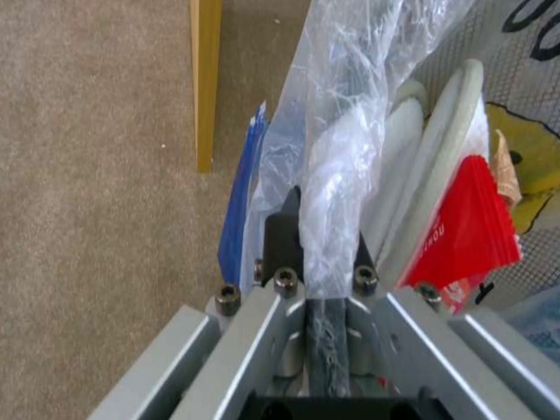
### What's the distance from my viewpoint to the point at (270, 370)? Roughly is fine. Tell me briefly.
It's about 88 mm away.

### Range to the point at (52, 135)? Roughly is fine. Tell me briefly.
Its depth is about 481 mm.

### What's the depth of the point at (465, 328) in this frame? Roughly is fine. Tell me briefly.
I'd say 80 mm.

### Tell me if the red wrapper at (463, 232) is beyond 90 mm from the camera. Yes or no?
yes

### Camera-to-point at (63, 251) range? Roughly is fine. Tell me briefly.
The depth is 417 mm.

### What distance separates the point at (481, 368) from the camera? Roughly is fine. Tell me briefly.
It's about 67 mm away.

